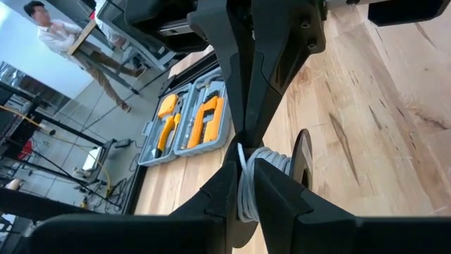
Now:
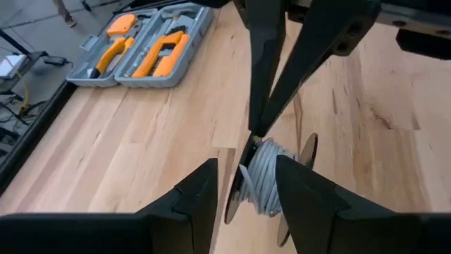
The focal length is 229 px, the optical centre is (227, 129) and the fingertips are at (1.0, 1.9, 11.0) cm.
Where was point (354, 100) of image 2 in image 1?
[395, 110]
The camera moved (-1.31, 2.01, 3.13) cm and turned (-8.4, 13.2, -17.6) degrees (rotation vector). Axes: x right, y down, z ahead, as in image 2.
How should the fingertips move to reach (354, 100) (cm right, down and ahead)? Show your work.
In image 1: (395, 110)
Lens distortion: small
Without the rotation = (395, 110) rotated by (8.4, -13.2, 17.6) degrees = (329, 119)
Parallax in x = 329 - 354 = -25 px
Pixels from centre = 329 - 227 = 102 px
Depth = (focal length * move right - pixels from centre * move ahead) / parallax = (229 * (-1.31) - 102 * 3.13) / (-25) = (-299.99 - 319.26) / (-25) = -619.25 / (-25) = 24.8 cm
Right of the camera: about 13.9 cm
Down from the camera: about -3.1 cm
Offset = (right, down, depth) - fingertips = (13.9, -3.1, 24.8) - (1.0, 1.9, 11.0) = (12.9, -5.0, 13.8) cm
Between the fingers? no
